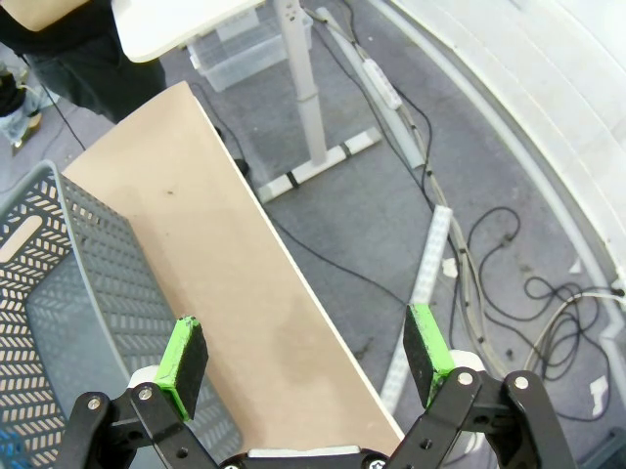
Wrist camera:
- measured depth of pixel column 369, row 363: 44.3 in
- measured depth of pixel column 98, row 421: 2.9 in
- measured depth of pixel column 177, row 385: 3.8 in
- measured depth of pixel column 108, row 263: 9.9 in
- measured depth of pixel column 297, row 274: 12.5 in
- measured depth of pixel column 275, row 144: 53.4 in
